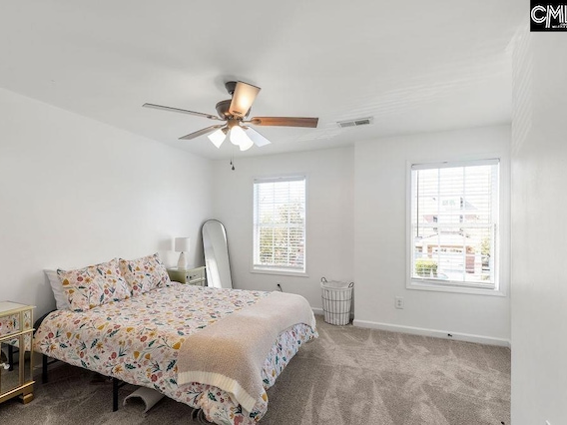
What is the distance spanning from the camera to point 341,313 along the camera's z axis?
13.6 ft

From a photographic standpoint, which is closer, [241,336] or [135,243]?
[241,336]

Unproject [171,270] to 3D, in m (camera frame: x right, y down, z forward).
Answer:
(-1.54, 0.80, 4.05)

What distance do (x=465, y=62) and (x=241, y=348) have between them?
8.15 ft

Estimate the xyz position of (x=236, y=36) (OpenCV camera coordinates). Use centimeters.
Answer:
(-29, -107, 182)

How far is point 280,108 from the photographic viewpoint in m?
2.93

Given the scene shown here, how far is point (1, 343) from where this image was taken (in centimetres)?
212

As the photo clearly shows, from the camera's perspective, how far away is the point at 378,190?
13.4 feet

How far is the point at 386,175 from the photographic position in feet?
13.2

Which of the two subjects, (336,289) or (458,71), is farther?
(336,289)

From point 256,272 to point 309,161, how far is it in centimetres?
205

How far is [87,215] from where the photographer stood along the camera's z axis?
10.5 ft

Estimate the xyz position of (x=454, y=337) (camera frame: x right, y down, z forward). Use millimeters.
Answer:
(2047, 1504, 3699)

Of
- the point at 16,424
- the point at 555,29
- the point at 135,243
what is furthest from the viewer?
the point at 135,243

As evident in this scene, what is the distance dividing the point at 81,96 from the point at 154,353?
231 centimetres

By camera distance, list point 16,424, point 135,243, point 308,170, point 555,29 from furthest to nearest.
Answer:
point 308,170 → point 135,243 → point 16,424 → point 555,29

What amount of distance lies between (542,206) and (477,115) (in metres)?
2.01

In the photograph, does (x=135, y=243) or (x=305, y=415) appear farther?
(x=135, y=243)

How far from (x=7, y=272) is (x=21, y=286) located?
18cm

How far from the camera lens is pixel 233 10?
5.26 ft

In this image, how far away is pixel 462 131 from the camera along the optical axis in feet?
12.1

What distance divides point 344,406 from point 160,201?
10.9 feet

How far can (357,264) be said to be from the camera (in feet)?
13.7
